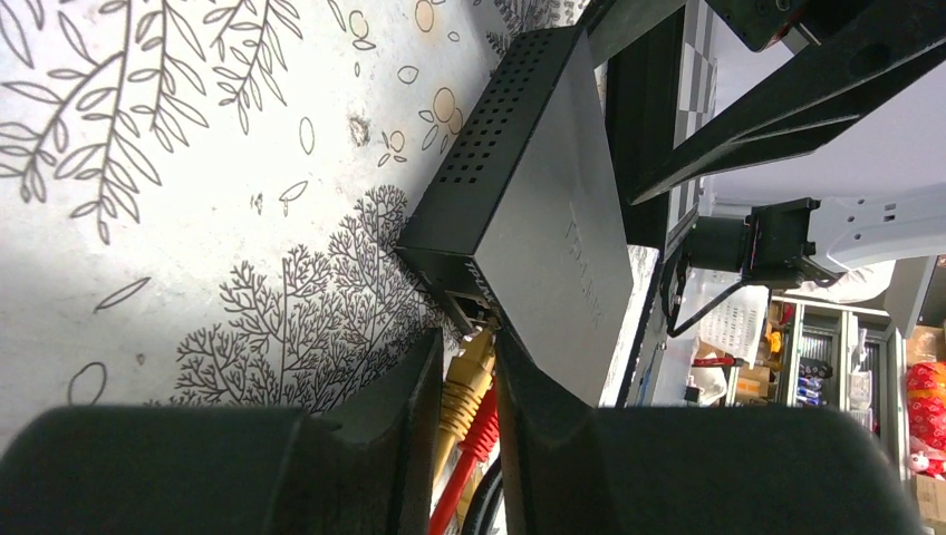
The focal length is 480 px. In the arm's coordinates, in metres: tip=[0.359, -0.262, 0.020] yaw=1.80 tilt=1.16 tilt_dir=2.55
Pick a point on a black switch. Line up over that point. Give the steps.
Black switch: at (547, 212)
Spot straight below the gripper: (468, 332)
Gap right in the image: about 0.024 m
Gap up in the image: about 0.037 m
Image right, in the arm's axes = (cos(yaw), sin(yaw)) = (cos(1.80), sin(1.80)) = (-0.227, 0.974)
Image up, in the arm's axes = (-sin(yaw), cos(yaw)) = (-0.974, -0.227)
Move = gap right * image right + gap up * image up = 0.024 * (-0.227, 0.974) + 0.037 * (-0.974, -0.227) = (-0.041, 0.015) m
Target = tip + move = (0.359, -0.262) + (-0.041, 0.015) = (0.318, -0.247) m
Distance to move = sqrt((-0.041)^2 + 0.015^2) = 0.044 m
Lined up before the move (within 0.02 m)? 0.044 >= 0.02, so no
